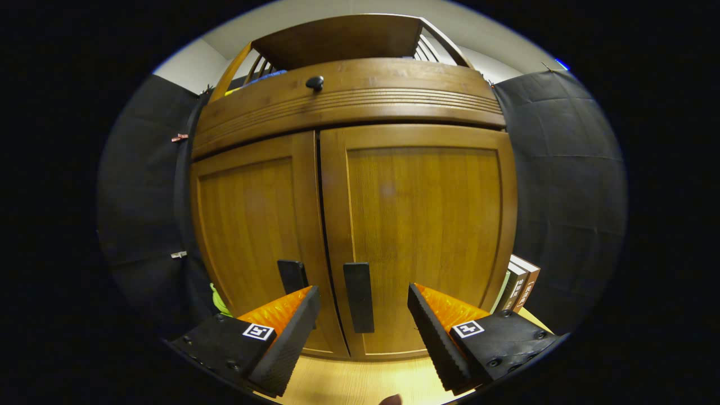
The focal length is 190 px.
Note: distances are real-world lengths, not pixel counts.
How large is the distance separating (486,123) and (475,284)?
0.285 m

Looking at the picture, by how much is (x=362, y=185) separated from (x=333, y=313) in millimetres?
232

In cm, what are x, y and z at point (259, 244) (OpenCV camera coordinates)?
(-15.2, 6.4, 23.1)

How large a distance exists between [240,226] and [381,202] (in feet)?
0.709

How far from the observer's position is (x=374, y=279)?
0.764 feet

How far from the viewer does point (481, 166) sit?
0.657 ft

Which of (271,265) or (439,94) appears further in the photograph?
(271,265)

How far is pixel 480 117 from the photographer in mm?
189

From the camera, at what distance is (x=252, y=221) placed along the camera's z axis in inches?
8.93

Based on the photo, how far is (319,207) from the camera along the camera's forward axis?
0.727 ft

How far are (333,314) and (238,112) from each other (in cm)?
41.0

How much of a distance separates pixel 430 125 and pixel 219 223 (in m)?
0.361

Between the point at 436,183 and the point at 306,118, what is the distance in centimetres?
19.3

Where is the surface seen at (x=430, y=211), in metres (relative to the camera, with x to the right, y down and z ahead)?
(0.086, 0.006, 0.214)

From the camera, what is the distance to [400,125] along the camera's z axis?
0.200 m

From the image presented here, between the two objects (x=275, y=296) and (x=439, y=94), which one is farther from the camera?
(x=275, y=296)

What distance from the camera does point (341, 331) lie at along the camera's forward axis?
0.826 feet

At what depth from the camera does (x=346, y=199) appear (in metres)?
0.216

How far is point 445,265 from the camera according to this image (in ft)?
0.730

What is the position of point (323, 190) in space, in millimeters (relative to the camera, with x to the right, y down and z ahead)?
(-47, -23, 217)
